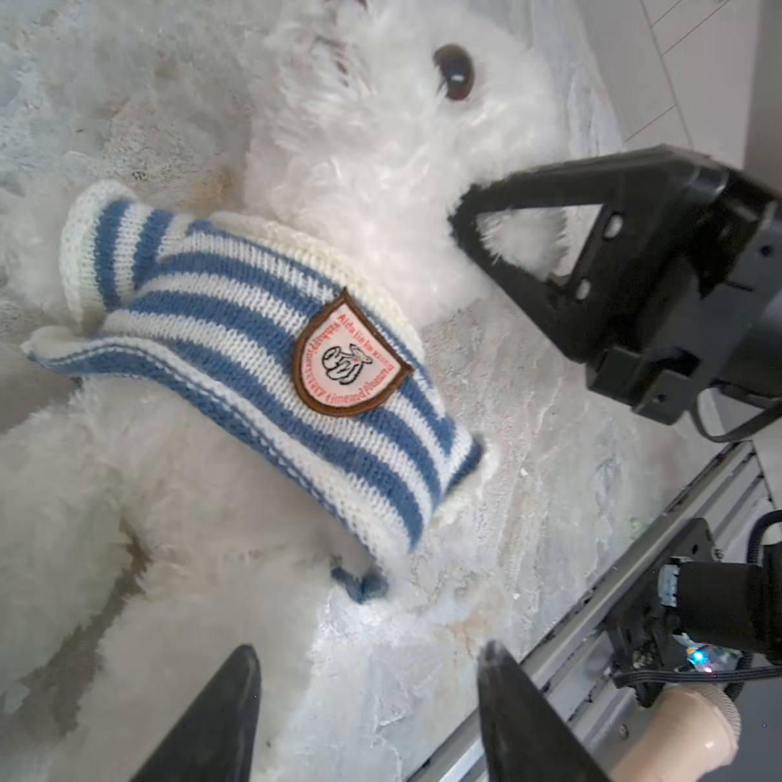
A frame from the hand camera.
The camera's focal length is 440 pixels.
The left/right gap between the gripper fingers and the striped shirt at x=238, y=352 measures 3.6 centimetres to the left.
Along the gripper's pointing direction, the striped shirt lies ahead of the fingertips by 6.0 centimetres.
To point right at the striped shirt, the image-frame shift for the gripper is up.
